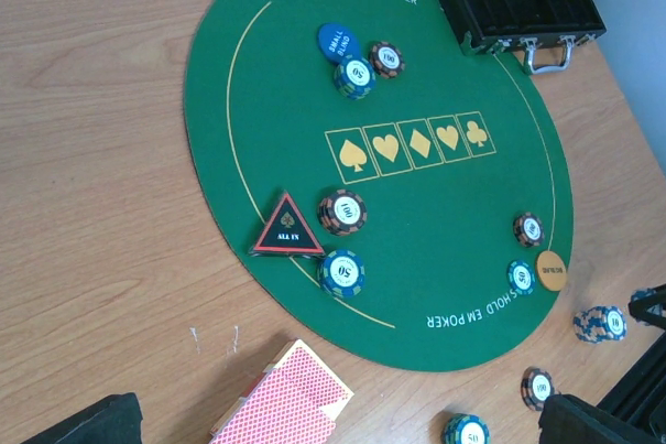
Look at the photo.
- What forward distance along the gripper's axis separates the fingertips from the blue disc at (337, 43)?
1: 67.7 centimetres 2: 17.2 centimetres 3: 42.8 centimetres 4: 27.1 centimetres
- 3
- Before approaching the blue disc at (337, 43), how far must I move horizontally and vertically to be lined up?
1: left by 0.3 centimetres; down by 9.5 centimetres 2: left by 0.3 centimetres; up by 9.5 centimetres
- 2
